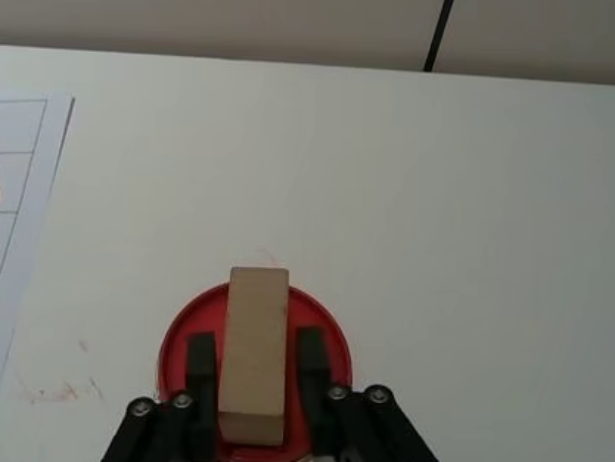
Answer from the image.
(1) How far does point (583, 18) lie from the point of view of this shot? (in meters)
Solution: 0.276 meters
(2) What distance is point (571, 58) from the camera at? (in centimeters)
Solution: 29.4 centimeters
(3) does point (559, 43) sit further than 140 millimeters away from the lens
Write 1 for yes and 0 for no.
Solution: 1
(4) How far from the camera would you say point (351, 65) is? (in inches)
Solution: 11.7 inches
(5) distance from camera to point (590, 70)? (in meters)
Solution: 0.300 meters
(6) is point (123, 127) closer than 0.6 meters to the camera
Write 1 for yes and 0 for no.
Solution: 1
